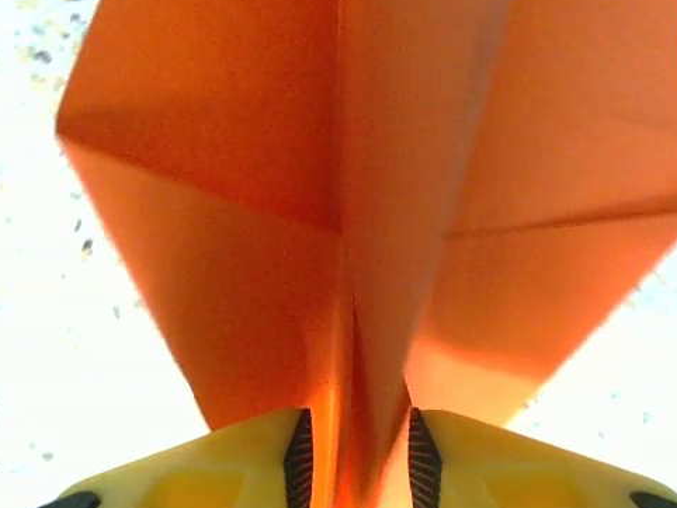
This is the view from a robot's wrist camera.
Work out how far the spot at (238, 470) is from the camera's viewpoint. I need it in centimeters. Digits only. 7.0
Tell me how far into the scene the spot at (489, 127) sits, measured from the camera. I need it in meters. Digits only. 0.091
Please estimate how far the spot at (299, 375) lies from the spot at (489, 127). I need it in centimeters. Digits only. 5.4
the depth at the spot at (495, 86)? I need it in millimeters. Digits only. 89
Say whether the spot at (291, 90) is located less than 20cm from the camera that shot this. Yes
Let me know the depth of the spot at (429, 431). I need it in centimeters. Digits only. 7.9
